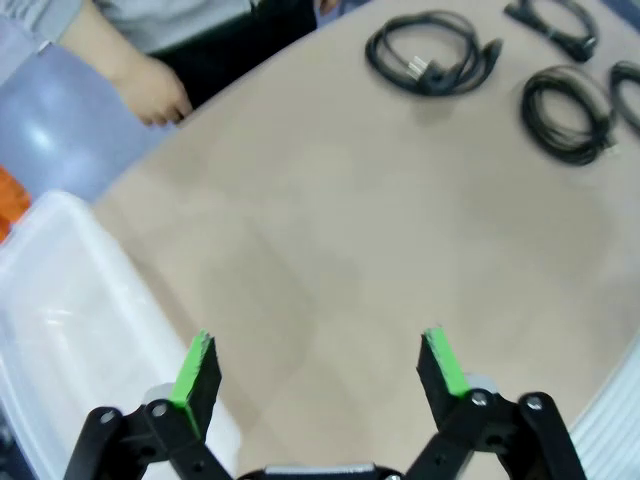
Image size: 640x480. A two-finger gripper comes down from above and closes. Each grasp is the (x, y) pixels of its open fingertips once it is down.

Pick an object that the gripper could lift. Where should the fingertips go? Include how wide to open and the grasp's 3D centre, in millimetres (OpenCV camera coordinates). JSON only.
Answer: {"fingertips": [[582, 133], [605, 158]], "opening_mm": 47, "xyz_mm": [367, -136, 371]}

